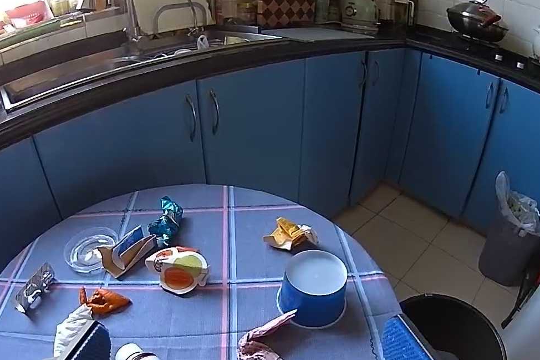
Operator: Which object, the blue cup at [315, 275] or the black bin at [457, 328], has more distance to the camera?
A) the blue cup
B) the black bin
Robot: B)
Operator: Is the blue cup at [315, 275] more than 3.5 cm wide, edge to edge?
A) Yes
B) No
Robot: A)
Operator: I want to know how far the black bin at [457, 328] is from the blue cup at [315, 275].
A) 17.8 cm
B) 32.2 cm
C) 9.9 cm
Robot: B)
